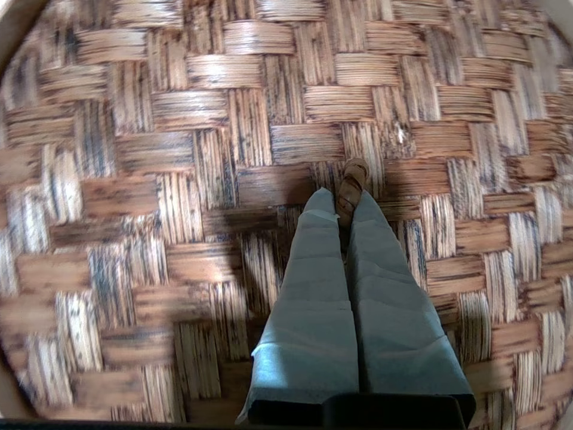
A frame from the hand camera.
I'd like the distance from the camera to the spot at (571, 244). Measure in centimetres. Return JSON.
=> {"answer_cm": 15.9}
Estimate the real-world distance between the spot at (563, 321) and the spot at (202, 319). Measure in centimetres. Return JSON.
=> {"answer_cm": 15.0}
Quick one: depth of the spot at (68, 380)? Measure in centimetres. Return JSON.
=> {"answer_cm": 14.1}
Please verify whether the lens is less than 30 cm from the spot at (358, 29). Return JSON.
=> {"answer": true}
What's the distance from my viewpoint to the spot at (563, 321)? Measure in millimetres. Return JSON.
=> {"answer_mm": 157}
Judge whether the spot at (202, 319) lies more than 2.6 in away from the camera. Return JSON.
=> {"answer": true}
